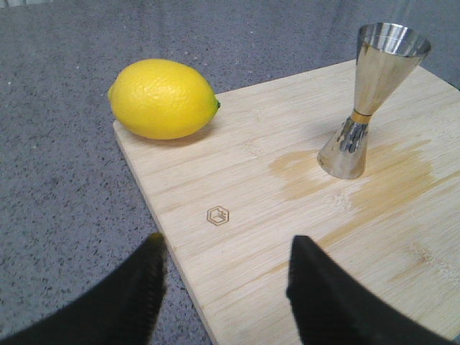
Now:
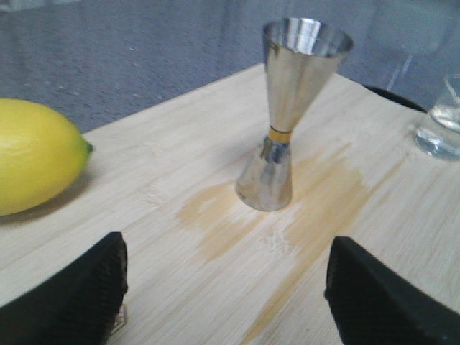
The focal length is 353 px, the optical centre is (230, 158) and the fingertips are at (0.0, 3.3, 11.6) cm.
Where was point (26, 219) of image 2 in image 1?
[171, 145]
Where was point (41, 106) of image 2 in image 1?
[191, 69]
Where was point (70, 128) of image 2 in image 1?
[208, 88]
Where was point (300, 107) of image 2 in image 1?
[379, 96]
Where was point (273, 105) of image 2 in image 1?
[358, 92]
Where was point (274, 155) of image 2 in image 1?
[352, 133]
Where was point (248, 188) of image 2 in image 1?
[327, 158]
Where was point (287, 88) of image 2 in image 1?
[370, 79]
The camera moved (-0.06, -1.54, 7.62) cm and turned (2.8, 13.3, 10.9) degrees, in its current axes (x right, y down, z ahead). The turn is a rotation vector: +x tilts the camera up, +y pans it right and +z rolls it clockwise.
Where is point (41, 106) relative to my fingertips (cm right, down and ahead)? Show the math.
In image 1: (191, 69)
Lens distortion: small
Without the rotation = (191, 69) rotated by (-2.8, -13.3, -10.9) degrees = (90, 100)
Shift in x = 90 - 41 = 49 px
Pixels from centre = 90 - 230 = -140 px
Depth = (focal length * move right - pixels from centre * move ahead) / shift = (353 * (-0.06) - (-140) * 7.62) / 49 = (-21.18 - (-1066.8)) / 49 = 1045.62 / 49 = 21.3 cm
Right of the camera ~ -11.2 cm
Down from the camera ~ -3.1 cm
Offset = (right, down, depth) - fingertips = (-11.2, -3.1, 21.3) - (0.0, 3.3, 11.6) = (-11.2, -6.4, 9.7) cm
Between the fingers? no
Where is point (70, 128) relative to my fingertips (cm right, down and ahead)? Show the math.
In image 1: (208, 88)
Lens distortion: small
Without the rotation = (208, 88) rotated by (-2.8, -13.3, -10.9) degrees = (112, 117)
Shift in x = 112 - 70 = 42 px
Pixels from centre = 112 - 230 = -118 px
Depth = (focal length * move right - pixels from centre * move ahead) / shift = (353 * (-0.06) - (-118) * 7.62) / 42 = (-21.18 - (-899.16)) / 42 = 877.98 / 42 = 20.9 cm
Right of the camera ~ -9.3 cm
Down from the camera ~ -1.7 cm
Offset = (right, down, depth) - fingertips = (-9.3, -1.7, 20.9) - (0.0, 3.3, 11.6) = (-9.3, -5.0, 9.3) cm
Between the fingers? no
